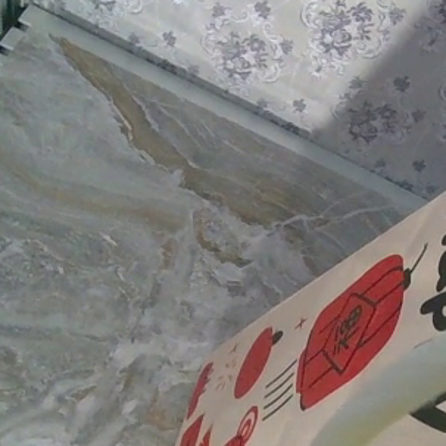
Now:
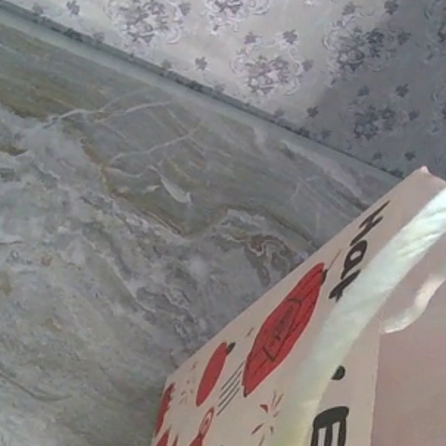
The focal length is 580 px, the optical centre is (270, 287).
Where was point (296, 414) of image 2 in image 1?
moved
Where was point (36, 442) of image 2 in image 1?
out of view
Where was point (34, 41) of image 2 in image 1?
[259, 140]
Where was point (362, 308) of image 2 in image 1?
moved
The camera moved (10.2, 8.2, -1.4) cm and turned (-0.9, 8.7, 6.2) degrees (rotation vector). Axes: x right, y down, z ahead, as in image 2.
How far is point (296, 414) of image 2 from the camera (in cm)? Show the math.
Same point in image 1: it moved, so can't triangulate
Depth ≈ 6.8 cm
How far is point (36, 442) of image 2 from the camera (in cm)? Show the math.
Same point in image 1: out of view, so can't triangulate
Depth ≈ 35.0 cm
